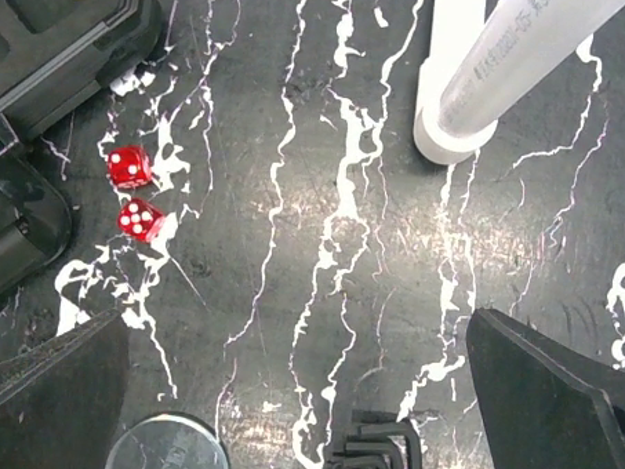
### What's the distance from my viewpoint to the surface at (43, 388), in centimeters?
9.8 cm

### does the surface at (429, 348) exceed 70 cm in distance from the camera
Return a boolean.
false

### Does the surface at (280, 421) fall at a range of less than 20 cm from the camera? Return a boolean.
false

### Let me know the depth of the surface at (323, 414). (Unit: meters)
0.306 m

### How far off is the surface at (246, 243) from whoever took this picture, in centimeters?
31.5 cm

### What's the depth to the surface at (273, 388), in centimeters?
30.8 cm

